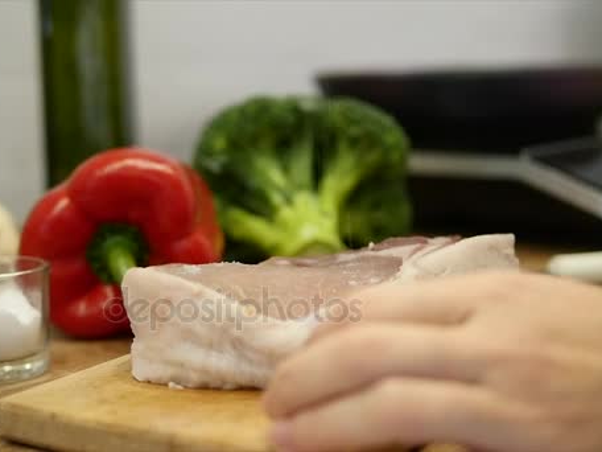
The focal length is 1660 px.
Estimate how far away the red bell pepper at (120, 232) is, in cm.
101.2
